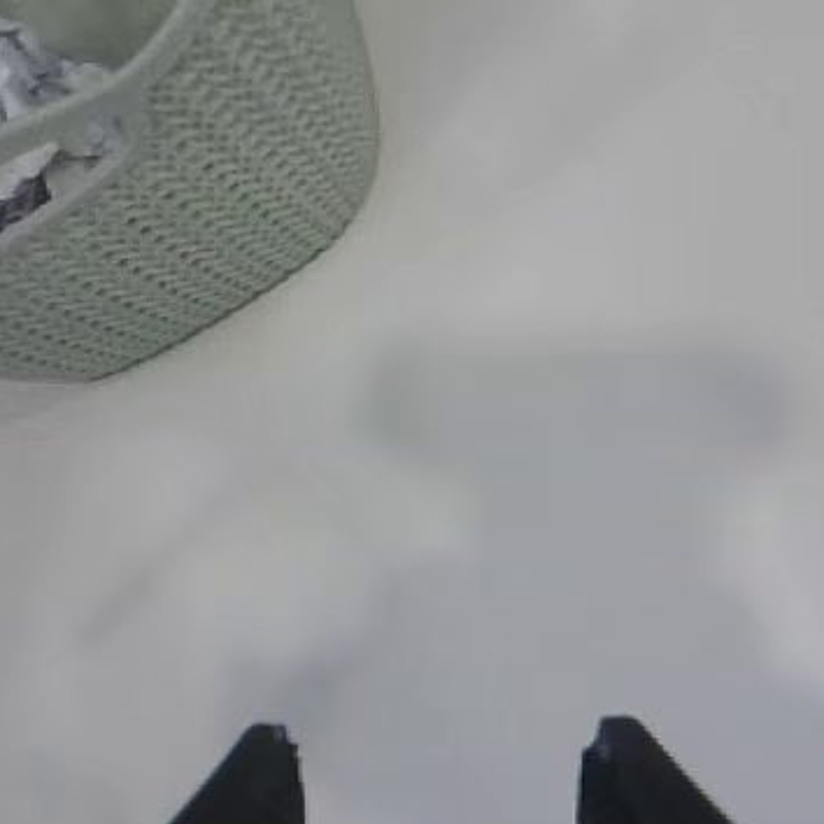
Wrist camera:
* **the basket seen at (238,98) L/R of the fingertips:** left
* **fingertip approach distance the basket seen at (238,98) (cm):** 14.5
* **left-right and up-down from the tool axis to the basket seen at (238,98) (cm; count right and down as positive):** [-3.6, -5.4]
